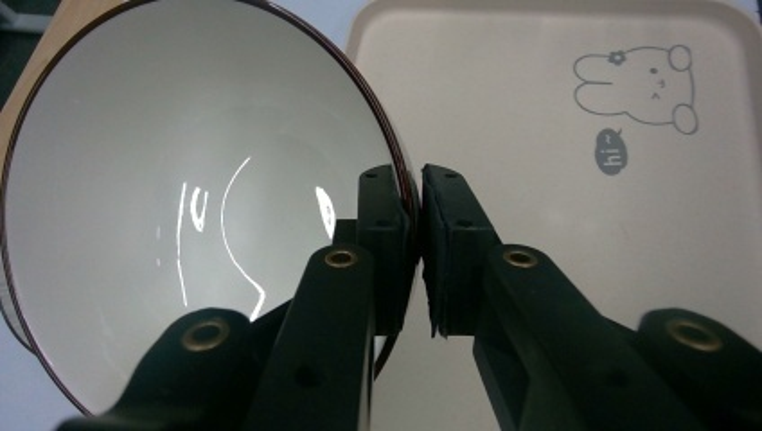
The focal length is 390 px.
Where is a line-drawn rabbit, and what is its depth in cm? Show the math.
Position in the image: (640, 85)
Edges: (574, 94), (694, 88)
Size in pixels = √((694 - 574)² + (94 - 88)²) = 120 px
Real size ≈ 7.2 cm
Distance from the camera = focal length × real size / size in pixels = 390 × 7.2 / 120 = 23.4 cm
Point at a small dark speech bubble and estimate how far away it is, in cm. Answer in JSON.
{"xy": [613, 151], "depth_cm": 23.7}
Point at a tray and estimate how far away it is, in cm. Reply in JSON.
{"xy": [504, 108], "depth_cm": 25.8}
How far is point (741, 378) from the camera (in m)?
0.05
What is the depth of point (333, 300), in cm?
6.3
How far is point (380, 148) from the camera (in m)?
0.12
